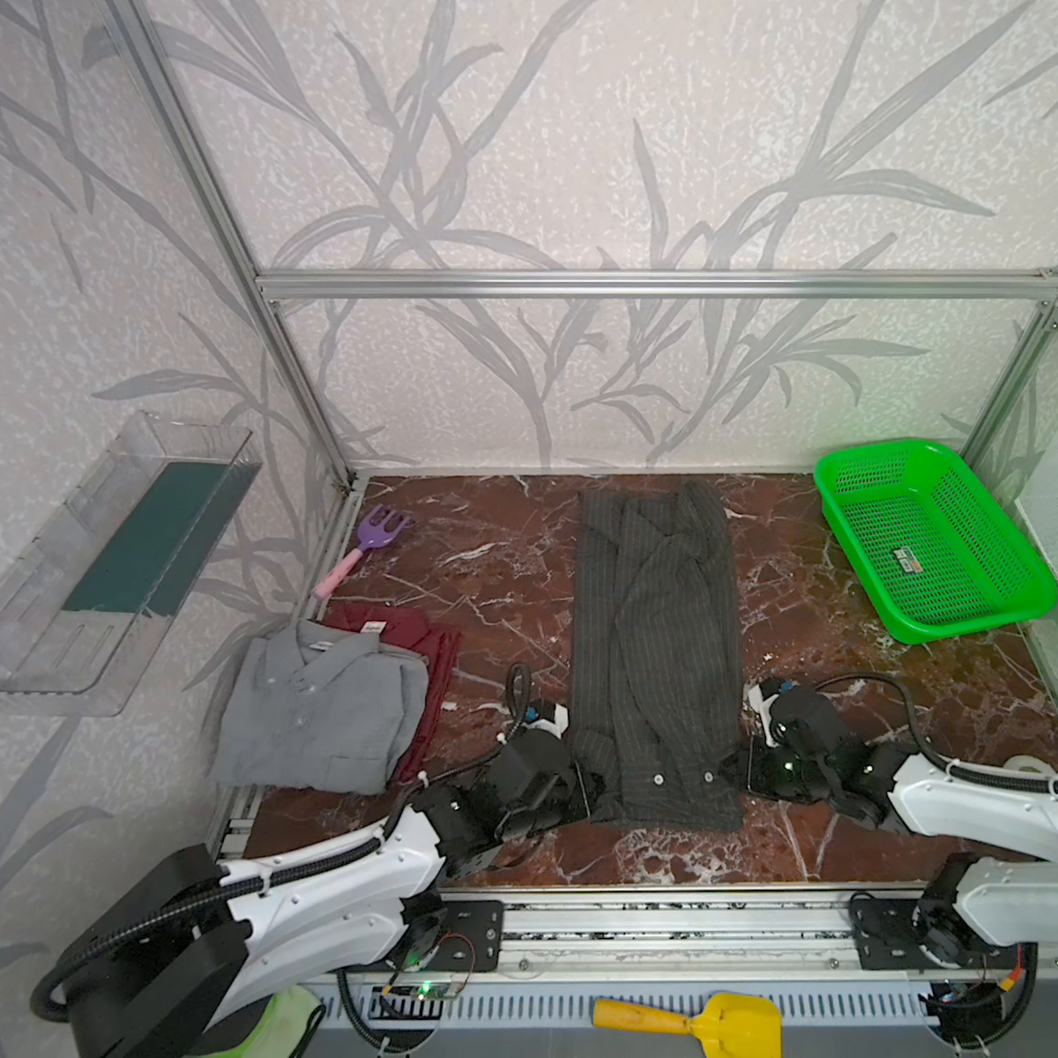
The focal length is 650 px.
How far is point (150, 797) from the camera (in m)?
0.79
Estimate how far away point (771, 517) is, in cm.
118.4
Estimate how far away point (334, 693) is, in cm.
88.7
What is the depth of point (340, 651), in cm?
90.4
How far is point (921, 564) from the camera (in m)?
1.11
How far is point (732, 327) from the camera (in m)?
1.06
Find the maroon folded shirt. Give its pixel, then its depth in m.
(343, 614), 1.025 m
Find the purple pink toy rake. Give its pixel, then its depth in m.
(379, 532), 1.142 m
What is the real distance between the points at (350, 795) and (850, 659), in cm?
74.0
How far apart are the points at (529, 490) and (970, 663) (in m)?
0.80
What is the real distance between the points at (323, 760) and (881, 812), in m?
0.68
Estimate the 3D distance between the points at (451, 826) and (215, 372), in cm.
72.3
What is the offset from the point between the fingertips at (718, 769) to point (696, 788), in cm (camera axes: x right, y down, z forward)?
-3.1, 2.4, -0.6
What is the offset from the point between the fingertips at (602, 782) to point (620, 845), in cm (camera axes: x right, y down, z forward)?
2.3, 7.2, -1.9
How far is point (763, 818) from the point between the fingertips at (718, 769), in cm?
8.2
